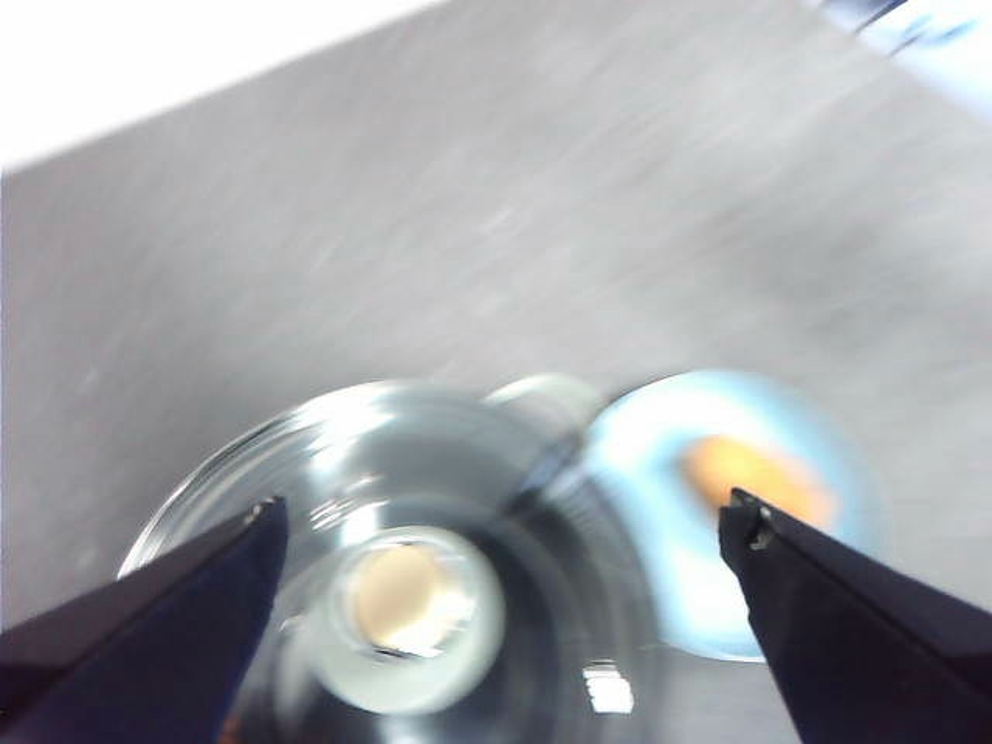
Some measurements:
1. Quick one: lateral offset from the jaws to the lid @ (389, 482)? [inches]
Left 2.5 inches
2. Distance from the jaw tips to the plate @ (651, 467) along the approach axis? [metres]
Around 0.347 metres
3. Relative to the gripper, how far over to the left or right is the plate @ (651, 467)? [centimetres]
Right 10.6 centimetres
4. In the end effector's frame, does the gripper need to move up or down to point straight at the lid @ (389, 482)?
Down
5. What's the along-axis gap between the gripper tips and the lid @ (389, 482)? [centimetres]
Around 22.4 centimetres
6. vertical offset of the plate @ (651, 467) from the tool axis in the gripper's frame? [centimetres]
Down 17.5 centimetres
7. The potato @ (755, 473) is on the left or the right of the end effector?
Right
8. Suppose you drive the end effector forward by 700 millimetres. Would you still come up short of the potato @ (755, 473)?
No
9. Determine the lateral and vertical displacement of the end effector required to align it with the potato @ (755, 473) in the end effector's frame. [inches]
Right 6.5 inches; down 6.1 inches
